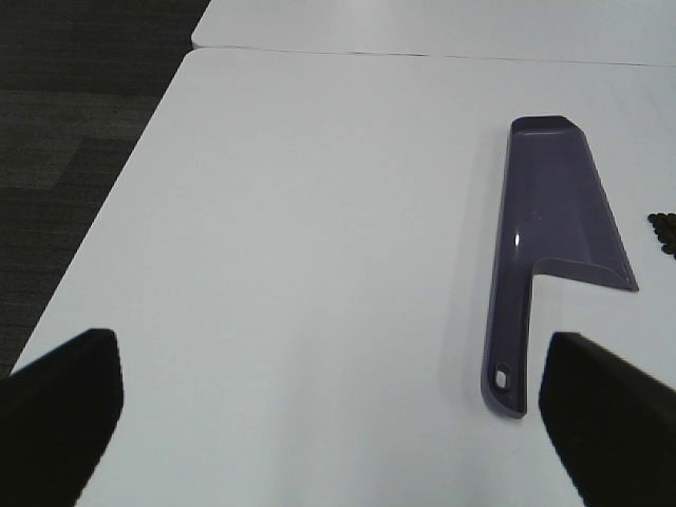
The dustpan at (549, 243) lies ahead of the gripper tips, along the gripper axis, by 317 millimetres.
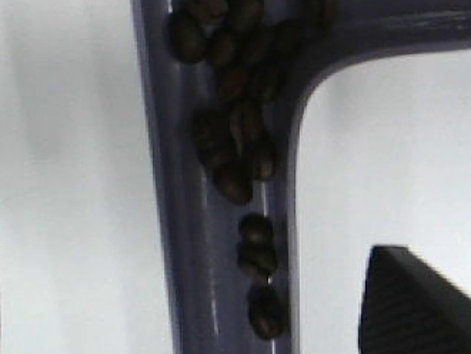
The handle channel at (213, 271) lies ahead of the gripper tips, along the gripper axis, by 49 millimetres.
